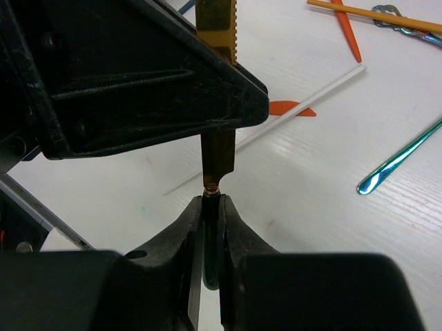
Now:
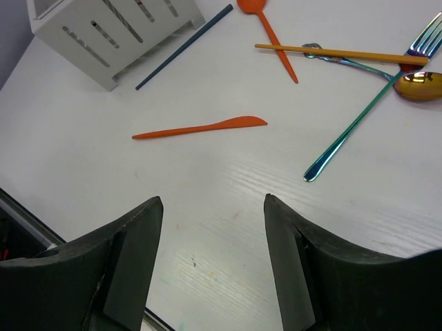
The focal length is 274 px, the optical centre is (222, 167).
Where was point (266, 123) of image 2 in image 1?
[314, 114]
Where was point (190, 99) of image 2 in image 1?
hidden
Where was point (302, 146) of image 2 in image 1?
[359, 150]
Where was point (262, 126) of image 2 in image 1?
[310, 117]
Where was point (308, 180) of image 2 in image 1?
[361, 192]
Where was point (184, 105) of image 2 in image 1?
hidden
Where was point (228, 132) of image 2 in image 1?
hidden
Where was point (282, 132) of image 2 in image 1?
[334, 128]
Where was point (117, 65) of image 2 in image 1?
hidden
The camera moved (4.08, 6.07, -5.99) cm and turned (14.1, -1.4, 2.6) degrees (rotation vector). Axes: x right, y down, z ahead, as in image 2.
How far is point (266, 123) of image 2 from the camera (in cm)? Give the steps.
Same point in image 1: (314, 114)
Lens distortion: small
With the camera's turn undone = (314, 114) rotated by (-14.1, 1.4, -2.6) degrees = (319, 178)
Shift in y = 178 - 123 = 55 px
Pixels from centre = 178 - 167 = 11 px
Depth = (focal length × move down - pixels from centre × move ahead) / shift = (274 × 6.07 - 11 × (-5.99)) / 55 = (1663.18 - (-65.89)) / 55 = 1729.07 / 55 = 31.4 cm
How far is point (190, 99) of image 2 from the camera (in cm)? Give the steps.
Same point in image 1: hidden, so can't triangulate
Estimated depth ≈ 36.9 cm
